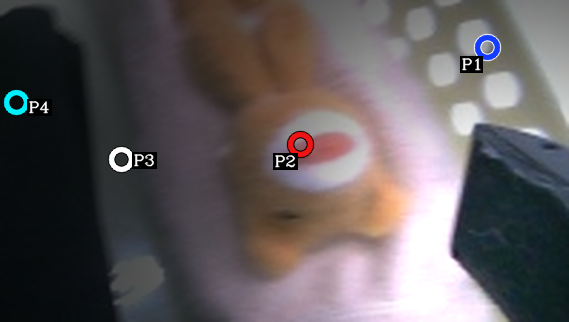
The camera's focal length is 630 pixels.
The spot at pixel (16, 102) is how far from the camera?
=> That's 172 millimeters.
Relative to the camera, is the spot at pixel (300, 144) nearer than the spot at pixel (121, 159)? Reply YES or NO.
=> YES
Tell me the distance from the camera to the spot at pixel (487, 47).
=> 168 millimeters or so.
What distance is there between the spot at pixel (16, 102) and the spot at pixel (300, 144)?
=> Around 85 millimeters, point to point.
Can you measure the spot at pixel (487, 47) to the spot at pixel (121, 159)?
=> About 110 millimeters apart.
